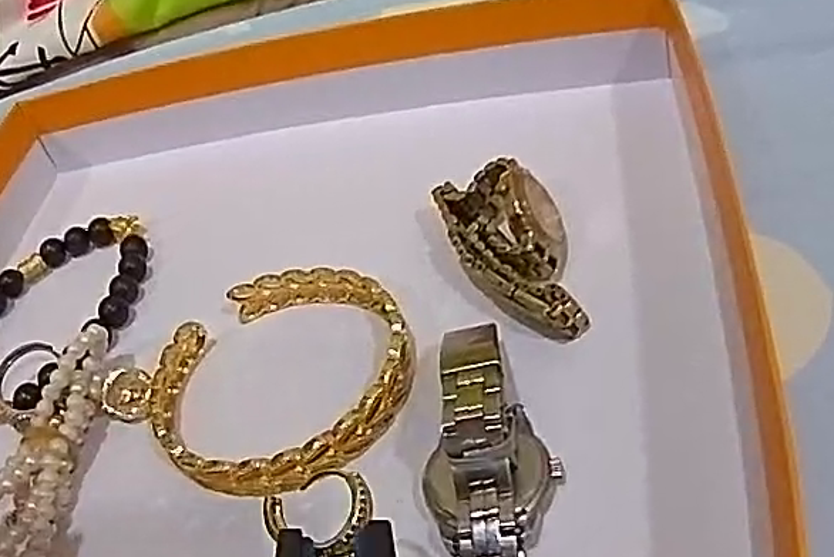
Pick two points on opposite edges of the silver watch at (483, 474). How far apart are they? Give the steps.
True size ≈ 2.6 cm
Endpoints: (424, 467), (560, 485)
Size in pixels = √((560 - 424)² + (485 - 467)²) = 137 px
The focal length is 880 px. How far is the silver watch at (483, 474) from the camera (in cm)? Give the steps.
Depth = focal length · true size / size in pixels = 880 · 2.6 / 137 = 16.7 cm
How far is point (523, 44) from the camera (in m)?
0.23
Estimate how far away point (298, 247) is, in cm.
22.7
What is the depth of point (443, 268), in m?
0.20
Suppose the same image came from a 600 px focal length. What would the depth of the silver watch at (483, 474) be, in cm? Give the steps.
Depth = focal length · true size / size in pixels = 600 · 2.6 / 137 = 11.4 cm
